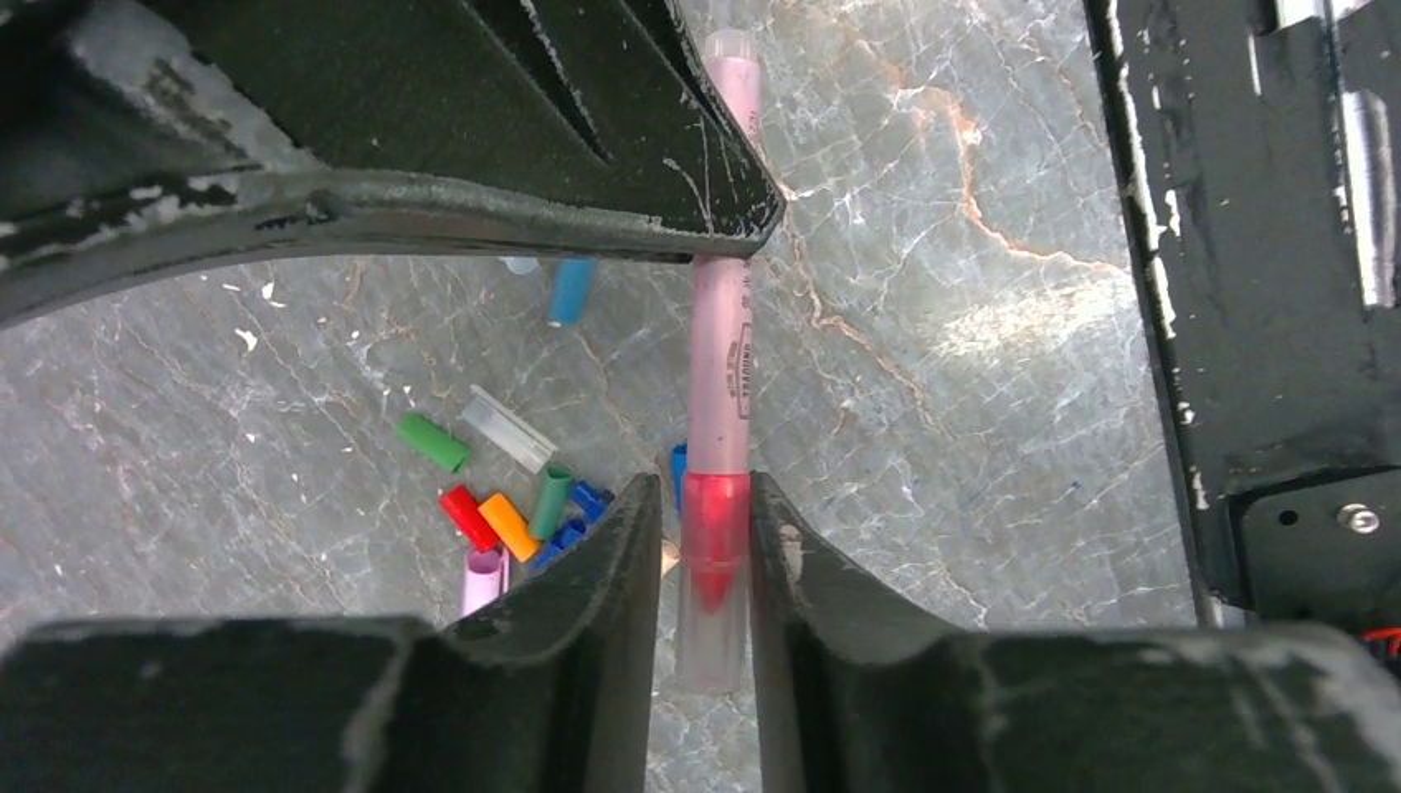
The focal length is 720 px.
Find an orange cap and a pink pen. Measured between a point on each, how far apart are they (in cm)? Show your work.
Orange cap: at (498, 511), depth ≈ 30.6 cm
Pink pen: at (712, 626), depth ≈ 12.7 cm
Gap in the image plane ≈ 9.2 cm
Depth gap = 30.6 - 12.7 = 17.9 cm
Distance = √(gap in the image plane² + depth gap²) = √(9.2² + 17.9²) = 20.1 cm
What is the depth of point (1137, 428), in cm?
26.6
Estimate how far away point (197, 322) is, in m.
0.311
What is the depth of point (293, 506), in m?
0.329
